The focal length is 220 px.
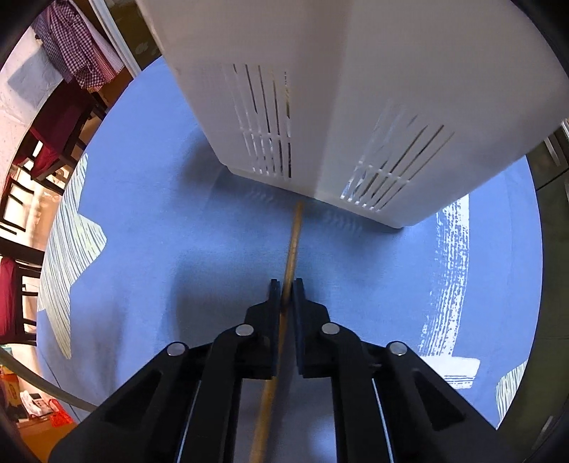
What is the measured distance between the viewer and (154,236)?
0.463 feet

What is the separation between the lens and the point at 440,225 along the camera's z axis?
13.5 centimetres

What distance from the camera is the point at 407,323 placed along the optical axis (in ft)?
0.393

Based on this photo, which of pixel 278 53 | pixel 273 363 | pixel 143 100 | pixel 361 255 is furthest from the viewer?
pixel 143 100

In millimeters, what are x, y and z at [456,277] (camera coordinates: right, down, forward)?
(130, 32, 124)

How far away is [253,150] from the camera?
4.13 inches

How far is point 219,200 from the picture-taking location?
0.145m

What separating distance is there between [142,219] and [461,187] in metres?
0.198

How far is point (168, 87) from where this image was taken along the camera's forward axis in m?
0.187

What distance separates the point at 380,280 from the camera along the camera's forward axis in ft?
0.420

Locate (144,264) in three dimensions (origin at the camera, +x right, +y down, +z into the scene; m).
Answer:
(-0.101, 0.021, 0.136)

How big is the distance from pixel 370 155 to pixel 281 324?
102 millimetres

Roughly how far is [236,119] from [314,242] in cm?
8.5

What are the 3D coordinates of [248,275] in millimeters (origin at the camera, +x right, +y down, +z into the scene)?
(-21, 25, 132)

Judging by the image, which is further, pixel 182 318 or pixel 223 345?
pixel 182 318

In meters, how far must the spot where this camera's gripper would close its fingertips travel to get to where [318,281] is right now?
0.022

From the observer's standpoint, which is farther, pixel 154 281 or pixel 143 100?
pixel 143 100

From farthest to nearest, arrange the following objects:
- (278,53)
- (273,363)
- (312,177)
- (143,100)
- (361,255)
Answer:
(143,100) > (361,255) > (312,177) > (273,363) > (278,53)

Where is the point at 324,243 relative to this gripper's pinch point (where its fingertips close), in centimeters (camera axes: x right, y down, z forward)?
(2.5, -3.1, 0.6)

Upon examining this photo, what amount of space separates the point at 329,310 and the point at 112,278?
6.50 inches

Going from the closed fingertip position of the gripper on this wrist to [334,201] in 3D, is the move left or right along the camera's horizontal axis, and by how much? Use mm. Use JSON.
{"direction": "right", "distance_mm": 30}

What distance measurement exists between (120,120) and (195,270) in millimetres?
215

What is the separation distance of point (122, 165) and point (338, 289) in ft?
0.705

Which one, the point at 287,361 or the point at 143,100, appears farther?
the point at 143,100

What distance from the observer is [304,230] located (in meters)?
0.138

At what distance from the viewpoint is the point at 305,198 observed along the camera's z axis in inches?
5.63

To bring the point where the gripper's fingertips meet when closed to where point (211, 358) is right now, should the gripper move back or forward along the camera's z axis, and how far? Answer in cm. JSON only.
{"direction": "back", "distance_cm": 6.8}
